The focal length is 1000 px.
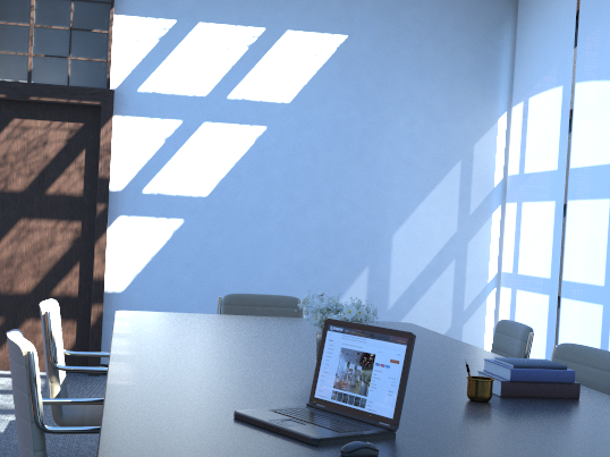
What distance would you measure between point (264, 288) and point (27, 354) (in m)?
5.57

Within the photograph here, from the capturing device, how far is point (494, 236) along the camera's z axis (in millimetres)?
9197

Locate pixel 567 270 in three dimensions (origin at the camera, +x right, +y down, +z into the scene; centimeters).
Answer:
(202, 32, 776)

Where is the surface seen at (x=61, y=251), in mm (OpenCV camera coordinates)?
(-2084, 195, 8576)

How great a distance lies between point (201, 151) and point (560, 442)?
20.7 ft

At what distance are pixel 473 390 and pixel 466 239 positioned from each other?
5.90 metres

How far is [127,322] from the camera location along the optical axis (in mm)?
5239

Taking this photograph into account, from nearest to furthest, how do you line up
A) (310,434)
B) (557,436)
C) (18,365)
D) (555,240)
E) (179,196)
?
(310,434)
(557,436)
(18,365)
(555,240)
(179,196)

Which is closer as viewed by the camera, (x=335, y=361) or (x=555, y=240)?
(x=335, y=361)

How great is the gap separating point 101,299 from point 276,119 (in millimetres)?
2173

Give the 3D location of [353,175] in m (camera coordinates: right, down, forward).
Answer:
(0.43, -0.47, 8.96)

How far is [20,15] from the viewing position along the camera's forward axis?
8400mm

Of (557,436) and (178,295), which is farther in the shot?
(178,295)

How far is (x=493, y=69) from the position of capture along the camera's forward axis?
361 inches

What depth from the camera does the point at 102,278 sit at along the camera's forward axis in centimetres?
850

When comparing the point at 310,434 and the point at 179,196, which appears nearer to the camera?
the point at 310,434

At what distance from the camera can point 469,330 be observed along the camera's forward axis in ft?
30.1

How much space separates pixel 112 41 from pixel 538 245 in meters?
3.97

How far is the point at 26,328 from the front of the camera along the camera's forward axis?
336 inches

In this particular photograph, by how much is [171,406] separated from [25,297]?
5.94 metres

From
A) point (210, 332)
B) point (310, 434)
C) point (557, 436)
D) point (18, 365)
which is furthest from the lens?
point (210, 332)

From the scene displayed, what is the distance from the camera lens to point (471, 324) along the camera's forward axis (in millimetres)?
9162

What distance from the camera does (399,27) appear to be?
9.02 metres
